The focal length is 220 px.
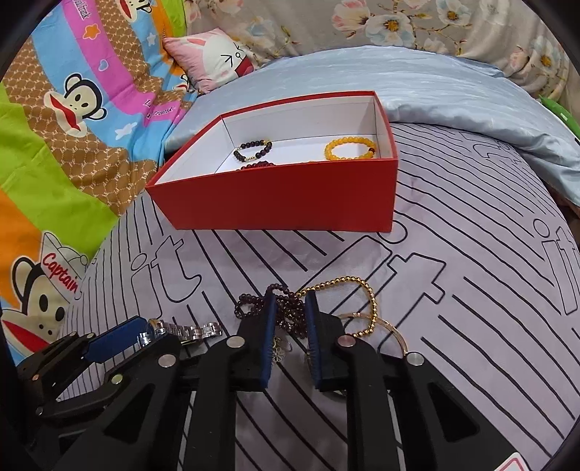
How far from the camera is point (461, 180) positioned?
179mm

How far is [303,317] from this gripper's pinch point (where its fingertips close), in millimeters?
14

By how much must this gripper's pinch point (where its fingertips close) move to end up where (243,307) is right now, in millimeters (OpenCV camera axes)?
(-36, 10, 28)

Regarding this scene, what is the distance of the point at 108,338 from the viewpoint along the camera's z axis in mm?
107

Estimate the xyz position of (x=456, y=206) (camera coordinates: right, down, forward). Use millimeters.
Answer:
(150, -34, 162)

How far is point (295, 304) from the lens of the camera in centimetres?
14.3

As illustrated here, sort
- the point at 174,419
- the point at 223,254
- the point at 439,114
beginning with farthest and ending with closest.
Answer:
the point at 439,114
the point at 223,254
the point at 174,419

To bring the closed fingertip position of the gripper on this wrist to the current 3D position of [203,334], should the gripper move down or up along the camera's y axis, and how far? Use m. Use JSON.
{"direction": "down", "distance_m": 0.030}

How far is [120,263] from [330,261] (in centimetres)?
25.9

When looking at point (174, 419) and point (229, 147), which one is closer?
point (174, 419)

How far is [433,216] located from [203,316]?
0.206 metres

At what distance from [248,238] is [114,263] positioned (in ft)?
0.675

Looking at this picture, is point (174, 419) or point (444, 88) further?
point (444, 88)

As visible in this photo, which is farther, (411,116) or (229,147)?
(229,147)

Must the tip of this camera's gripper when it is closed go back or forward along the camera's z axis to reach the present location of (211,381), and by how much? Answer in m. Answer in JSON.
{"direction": "back", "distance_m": 0.074}

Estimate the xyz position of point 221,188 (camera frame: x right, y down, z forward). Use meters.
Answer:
(-0.055, -0.044, 0.168)

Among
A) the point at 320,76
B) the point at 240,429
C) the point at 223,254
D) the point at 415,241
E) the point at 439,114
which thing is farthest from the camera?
the point at 320,76

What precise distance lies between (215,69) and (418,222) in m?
0.945

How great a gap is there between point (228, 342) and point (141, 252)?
0.228 meters

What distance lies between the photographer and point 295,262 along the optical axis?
0.561ft

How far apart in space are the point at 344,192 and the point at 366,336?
9.5 centimetres

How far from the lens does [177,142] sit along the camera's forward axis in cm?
39.5

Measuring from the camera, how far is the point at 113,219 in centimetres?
34.7

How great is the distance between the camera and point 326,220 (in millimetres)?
172

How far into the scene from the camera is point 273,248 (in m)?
0.185

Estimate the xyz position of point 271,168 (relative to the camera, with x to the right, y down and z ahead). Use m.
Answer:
(-0.013, -0.050, 0.142)

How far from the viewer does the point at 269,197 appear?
16.6 centimetres
